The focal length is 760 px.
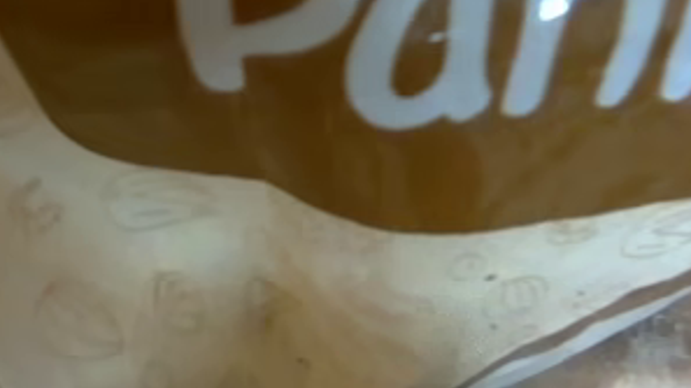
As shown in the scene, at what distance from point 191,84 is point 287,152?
1.4 cm

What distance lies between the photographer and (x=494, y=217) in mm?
97

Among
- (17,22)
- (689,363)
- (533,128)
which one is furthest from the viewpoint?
(689,363)

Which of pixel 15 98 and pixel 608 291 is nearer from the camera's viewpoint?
pixel 15 98

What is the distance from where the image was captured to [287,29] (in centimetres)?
7.6

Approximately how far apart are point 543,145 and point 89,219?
0.179ft

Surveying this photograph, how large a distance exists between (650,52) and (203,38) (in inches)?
2.19

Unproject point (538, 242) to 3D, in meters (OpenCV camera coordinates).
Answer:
(0.025, 0.006, 0.101)

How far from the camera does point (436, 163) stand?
0.091 metres

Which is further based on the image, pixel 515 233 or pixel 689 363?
pixel 689 363

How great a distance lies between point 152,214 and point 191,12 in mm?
22

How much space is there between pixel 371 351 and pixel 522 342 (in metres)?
0.026

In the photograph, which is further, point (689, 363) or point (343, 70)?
point (689, 363)

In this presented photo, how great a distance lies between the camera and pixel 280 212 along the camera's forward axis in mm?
87

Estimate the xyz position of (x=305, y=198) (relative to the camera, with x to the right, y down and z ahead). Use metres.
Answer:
(-0.005, 0.001, 0.087)

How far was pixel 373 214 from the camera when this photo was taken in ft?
0.298

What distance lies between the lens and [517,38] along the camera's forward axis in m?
0.087

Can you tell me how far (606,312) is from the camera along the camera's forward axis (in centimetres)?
11.3

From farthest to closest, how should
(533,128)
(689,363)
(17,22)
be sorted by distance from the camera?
(689,363) > (533,128) > (17,22)

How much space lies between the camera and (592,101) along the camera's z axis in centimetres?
9.5

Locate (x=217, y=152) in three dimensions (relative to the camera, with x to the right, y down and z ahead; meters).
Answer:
(-0.014, -0.005, 0.081)

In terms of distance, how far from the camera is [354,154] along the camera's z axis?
8.7 centimetres

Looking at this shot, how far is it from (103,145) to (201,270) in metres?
0.018
